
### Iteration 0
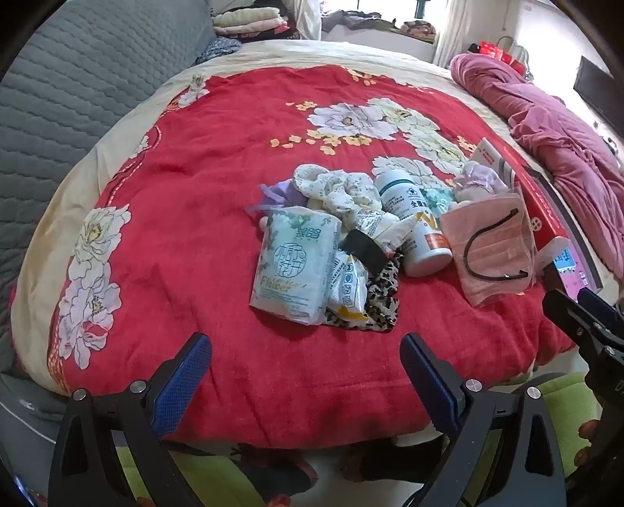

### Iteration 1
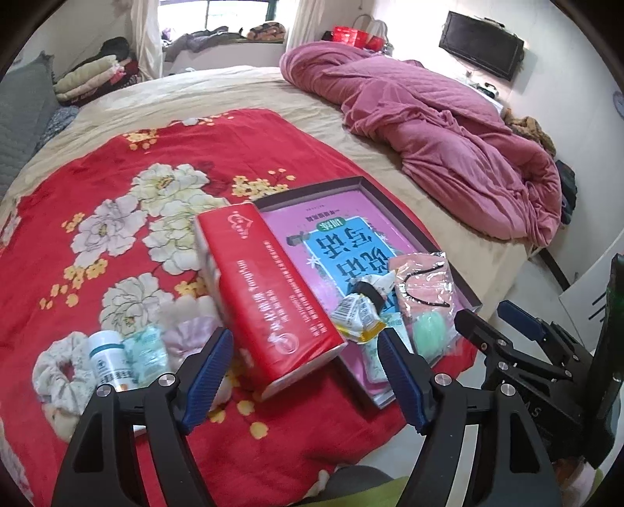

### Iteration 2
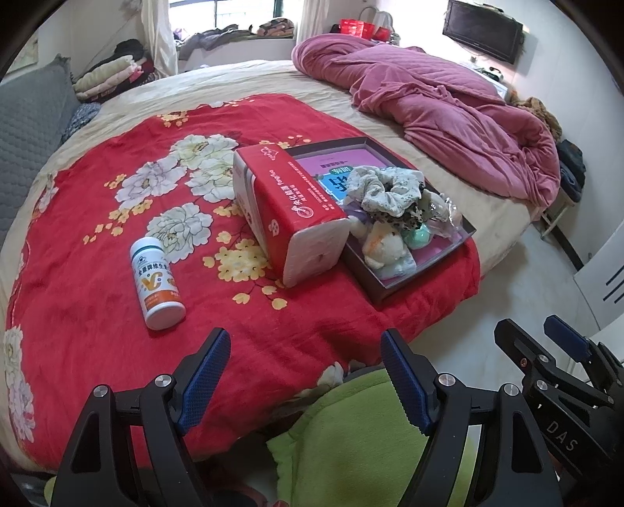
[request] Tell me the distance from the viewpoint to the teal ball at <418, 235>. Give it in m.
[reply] ~0.284m
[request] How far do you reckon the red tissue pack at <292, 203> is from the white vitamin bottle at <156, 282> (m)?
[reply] ~0.167m
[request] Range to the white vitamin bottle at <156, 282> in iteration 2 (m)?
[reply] ~0.220m
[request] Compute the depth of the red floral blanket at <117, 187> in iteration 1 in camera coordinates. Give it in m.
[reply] ~0.342m
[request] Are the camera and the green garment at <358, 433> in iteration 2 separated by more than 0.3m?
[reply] No
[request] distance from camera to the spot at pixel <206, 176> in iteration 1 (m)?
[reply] ~0.393m
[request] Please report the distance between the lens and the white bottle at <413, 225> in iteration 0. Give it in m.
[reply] ~0.183m
